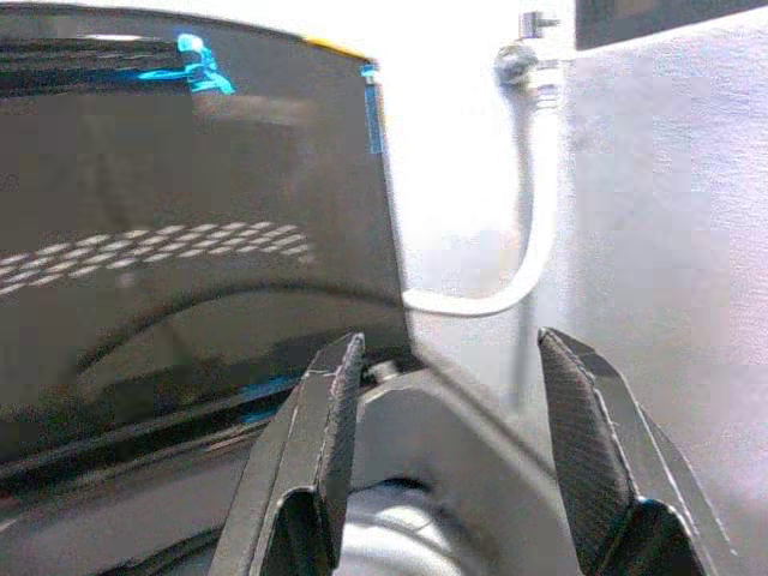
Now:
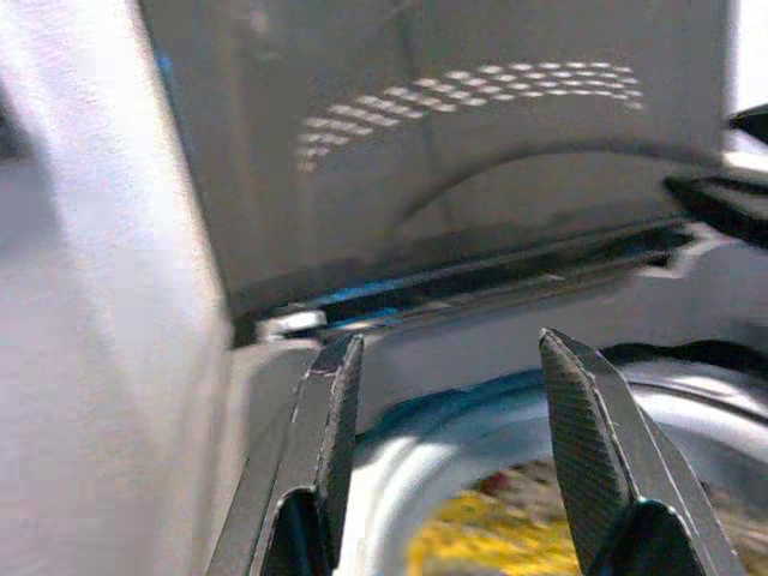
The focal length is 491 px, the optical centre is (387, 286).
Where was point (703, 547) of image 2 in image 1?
on the gripper
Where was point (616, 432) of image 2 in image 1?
on the gripper
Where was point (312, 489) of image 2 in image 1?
on the gripper
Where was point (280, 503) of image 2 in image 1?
on the gripper
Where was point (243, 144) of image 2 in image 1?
out of view
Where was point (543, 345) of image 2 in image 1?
on the gripper
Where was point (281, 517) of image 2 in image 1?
on the gripper
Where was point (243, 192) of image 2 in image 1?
out of view
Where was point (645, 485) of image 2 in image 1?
on the gripper
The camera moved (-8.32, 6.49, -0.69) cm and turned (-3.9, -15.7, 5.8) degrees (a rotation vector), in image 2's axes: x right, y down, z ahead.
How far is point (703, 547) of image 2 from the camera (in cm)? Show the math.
Match in image 1: it moves with the camera, so can't triangulate
Depth by eye ~ 6.0 cm
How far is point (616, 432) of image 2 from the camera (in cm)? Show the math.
Match in image 1: it moves with the camera, so can't triangulate
Depth by eye ~ 7.4 cm
